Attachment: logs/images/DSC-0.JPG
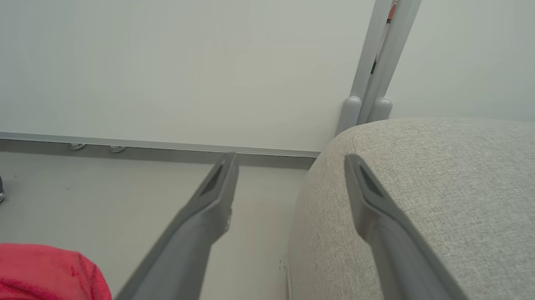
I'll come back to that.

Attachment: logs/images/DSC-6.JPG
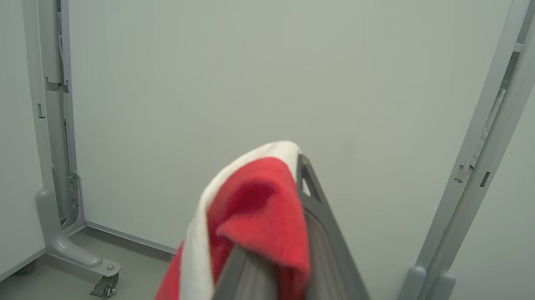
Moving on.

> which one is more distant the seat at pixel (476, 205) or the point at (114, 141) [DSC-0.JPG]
The point at (114, 141).
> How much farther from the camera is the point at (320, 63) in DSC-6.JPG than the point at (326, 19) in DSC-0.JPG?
3.8 in.
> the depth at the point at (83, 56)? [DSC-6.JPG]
28.0 in.
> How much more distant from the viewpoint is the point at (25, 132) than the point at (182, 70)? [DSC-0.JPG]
3.6 in.
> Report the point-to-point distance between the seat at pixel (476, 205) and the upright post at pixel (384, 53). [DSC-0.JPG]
15.1 in.
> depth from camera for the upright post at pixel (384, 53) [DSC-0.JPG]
19.5 in.
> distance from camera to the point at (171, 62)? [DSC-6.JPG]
25.7 in.
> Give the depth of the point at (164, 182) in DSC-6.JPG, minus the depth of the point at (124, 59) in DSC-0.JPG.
8.2 in.
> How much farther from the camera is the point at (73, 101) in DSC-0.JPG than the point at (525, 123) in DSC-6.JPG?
3.7 in.
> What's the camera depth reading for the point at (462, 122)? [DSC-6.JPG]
20.5 in.
